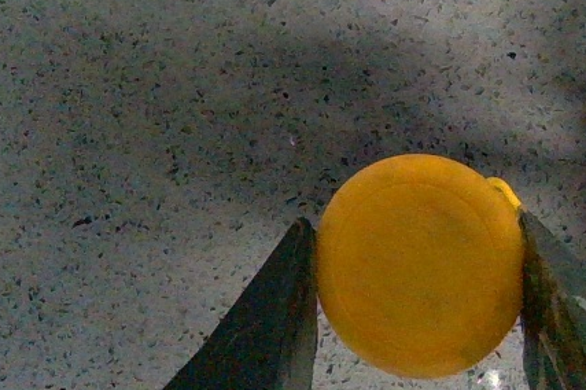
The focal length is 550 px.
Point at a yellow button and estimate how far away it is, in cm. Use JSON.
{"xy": [419, 238], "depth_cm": 8.8}
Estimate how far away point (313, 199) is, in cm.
17.1
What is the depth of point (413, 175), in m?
0.092
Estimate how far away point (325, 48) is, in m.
0.181
